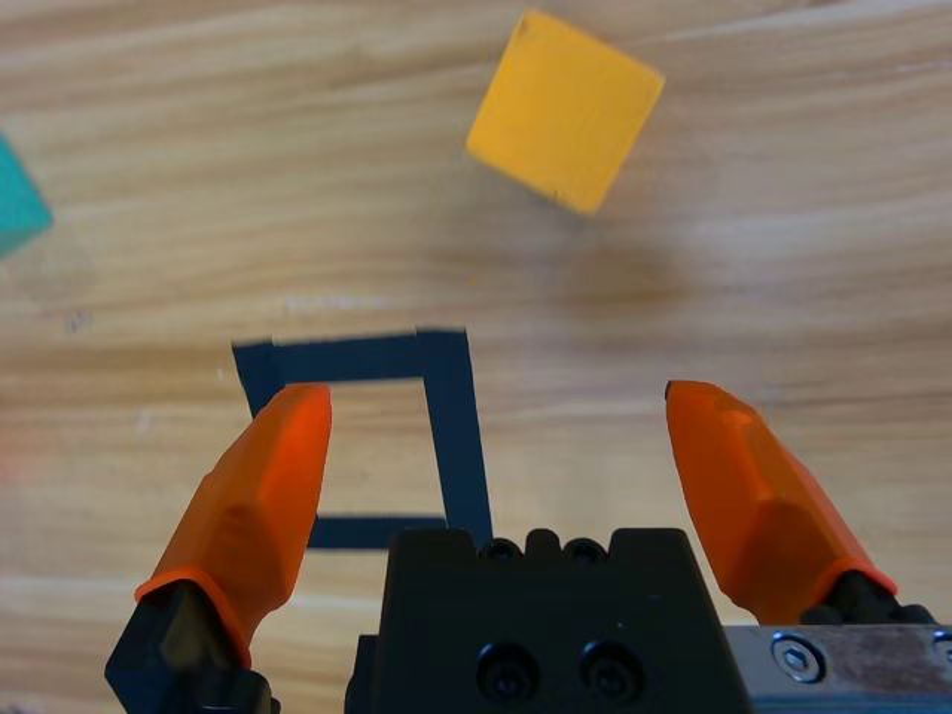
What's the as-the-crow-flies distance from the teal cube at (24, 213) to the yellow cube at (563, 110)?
roughly 0.234 meters
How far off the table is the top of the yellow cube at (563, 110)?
It reaches 0.040 meters.
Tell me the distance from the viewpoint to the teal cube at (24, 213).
Roughly 0.244 meters from the viewpoint.
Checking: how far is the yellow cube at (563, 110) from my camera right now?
Maybe 0.149 meters.
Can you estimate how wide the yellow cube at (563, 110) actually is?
About 0.040 meters across.
